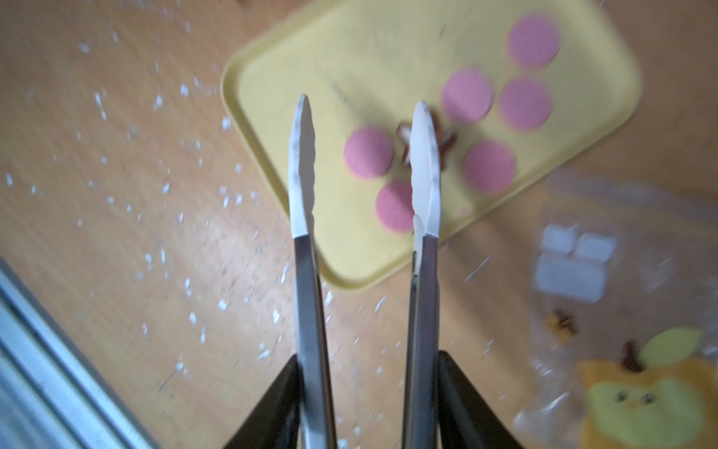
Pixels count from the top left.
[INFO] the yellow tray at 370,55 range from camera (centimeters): 22.2
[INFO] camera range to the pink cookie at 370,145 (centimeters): 21.8
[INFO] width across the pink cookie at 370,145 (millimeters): 43
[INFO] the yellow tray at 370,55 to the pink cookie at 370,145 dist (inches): 3.0
